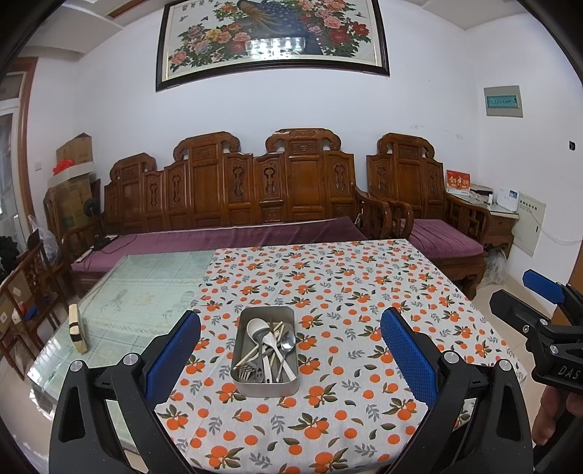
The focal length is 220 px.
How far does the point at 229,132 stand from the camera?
55.53 inches

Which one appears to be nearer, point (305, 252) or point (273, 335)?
point (273, 335)

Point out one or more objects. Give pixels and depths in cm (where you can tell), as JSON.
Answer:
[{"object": "small wooden block", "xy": [77, 328]}, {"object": "orange-print tablecloth", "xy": [328, 292], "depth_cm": 63.6}, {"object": "carved wooden sofa", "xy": [233, 204], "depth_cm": 150.8}, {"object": "metal tray", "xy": [243, 385], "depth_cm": 32.6}, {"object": "metal spoon", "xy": [288, 343], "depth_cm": 46.0}, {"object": "white spoon", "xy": [257, 328], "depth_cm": 48.4}]

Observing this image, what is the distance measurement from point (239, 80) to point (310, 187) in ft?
3.199

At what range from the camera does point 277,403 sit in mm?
334

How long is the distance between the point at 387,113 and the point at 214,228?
1.540 m

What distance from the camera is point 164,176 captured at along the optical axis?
4.787ft

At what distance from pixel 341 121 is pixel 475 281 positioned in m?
1.456

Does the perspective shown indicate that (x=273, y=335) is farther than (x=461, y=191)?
No

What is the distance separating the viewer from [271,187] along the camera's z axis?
149.8 centimetres

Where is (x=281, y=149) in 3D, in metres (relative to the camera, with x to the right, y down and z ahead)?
(-0.065, -0.689, 1.459)

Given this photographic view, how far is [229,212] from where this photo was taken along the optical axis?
1515 millimetres

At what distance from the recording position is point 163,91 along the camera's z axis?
1.224m

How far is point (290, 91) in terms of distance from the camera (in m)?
1.307

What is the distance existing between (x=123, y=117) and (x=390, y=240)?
7.218 feet

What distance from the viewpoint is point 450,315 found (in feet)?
1.593

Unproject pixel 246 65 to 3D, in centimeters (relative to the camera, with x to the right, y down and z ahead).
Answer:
(-32.5, -131.7, 119.5)

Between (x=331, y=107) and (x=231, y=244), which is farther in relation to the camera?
(x=331, y=107)
